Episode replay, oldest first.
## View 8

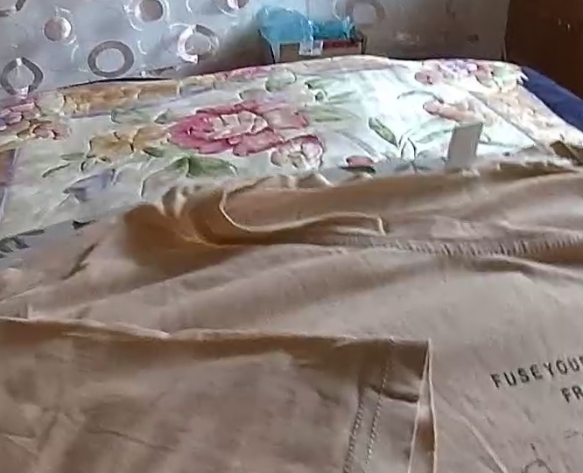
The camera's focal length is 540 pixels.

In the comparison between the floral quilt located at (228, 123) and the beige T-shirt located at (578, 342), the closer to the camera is the beige T-shirt.
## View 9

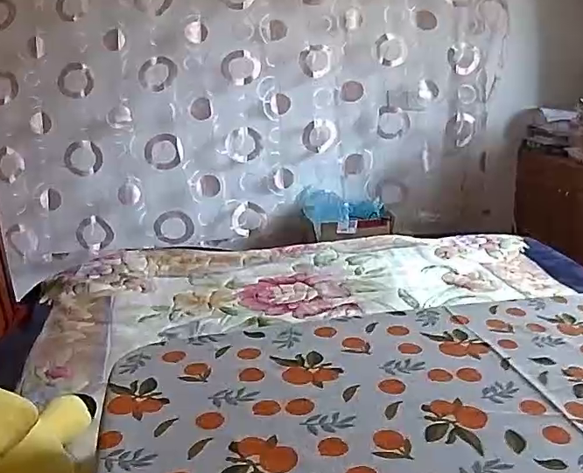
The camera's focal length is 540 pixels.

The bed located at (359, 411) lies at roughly 34 centimeters from the camera.
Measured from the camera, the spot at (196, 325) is 108 centimeters away.
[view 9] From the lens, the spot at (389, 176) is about 223 centimeters away.
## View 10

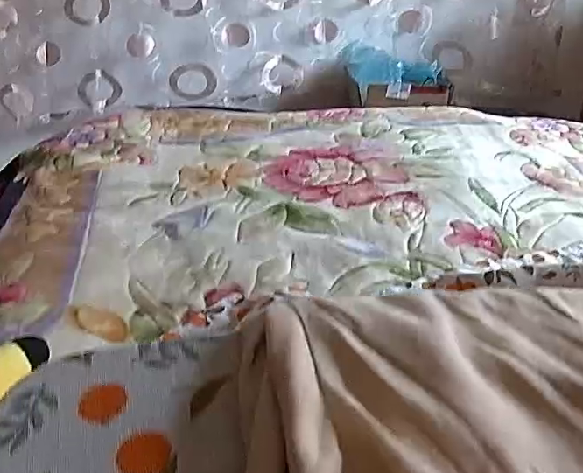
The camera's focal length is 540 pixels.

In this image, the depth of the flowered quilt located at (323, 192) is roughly 90 centimeters.
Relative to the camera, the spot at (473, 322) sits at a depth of 21 centimeters.
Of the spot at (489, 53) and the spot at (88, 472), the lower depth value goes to the spot at (88, 472).
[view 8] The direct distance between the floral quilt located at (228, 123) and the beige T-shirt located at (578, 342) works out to 90 centimeters.
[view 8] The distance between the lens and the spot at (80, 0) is 160 centimeters.
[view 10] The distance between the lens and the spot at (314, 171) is 97 centimeters.
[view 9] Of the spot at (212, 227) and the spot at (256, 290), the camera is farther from the spot at (212, 227).
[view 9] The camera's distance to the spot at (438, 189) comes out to 227 centimeters.
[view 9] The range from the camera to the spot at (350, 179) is 222 centimeters.
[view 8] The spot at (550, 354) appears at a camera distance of 17 centimeters.
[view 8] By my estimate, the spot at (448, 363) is 17 centimeters from the camera.
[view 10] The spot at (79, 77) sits 170 centimeters from the camera.
